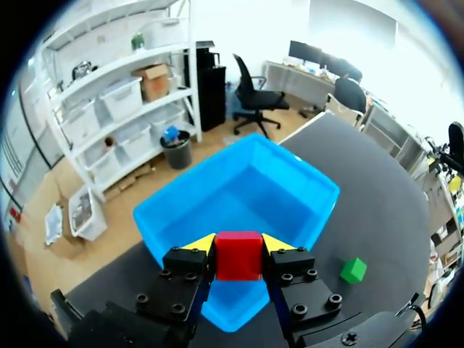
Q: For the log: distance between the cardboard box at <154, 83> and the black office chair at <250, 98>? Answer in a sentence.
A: The segment joining the cardboard box at <154, 83> and the black office chair at <250, 98> has a length of 81 centimeters.
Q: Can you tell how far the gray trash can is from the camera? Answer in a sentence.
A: From the viewpoint of this photo, the gray trash can is 111 centimeters away.
